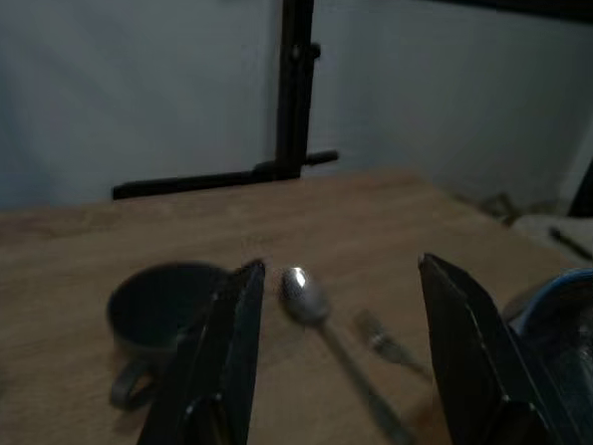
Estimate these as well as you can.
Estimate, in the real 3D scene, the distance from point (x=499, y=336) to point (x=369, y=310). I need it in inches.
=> Around 12.6 in.
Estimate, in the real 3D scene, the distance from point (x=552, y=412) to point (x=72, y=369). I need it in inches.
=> Around 12.6 in.
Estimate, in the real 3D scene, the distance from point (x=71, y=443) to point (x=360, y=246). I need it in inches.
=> Around 13.3 in.
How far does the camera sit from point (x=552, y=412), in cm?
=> It's 6.1 cm away.
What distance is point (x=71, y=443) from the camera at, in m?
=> That's 0.250 m.
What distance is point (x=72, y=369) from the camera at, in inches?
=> It's roughly 11.6 in from the lens.
